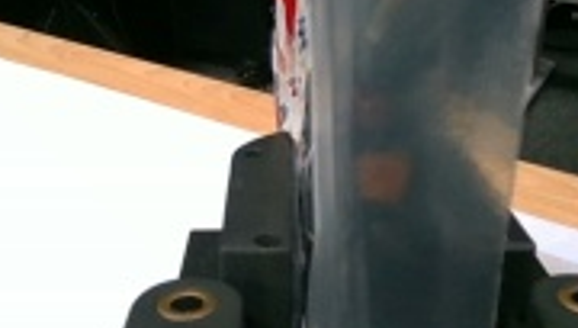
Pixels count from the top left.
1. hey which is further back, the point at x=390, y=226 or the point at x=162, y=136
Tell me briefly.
The point at x=162, y=136, I'd say.
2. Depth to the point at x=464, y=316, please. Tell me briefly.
About 6.9cm from the camera.
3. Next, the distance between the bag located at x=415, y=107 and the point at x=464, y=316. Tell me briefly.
Around 2.3cm.
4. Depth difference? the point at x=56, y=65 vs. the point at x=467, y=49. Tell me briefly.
Around 54.9cm, I think.
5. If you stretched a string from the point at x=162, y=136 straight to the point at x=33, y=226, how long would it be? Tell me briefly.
approx 11.0cm
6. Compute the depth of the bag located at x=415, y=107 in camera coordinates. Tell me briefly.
Roughly 5.9cm.
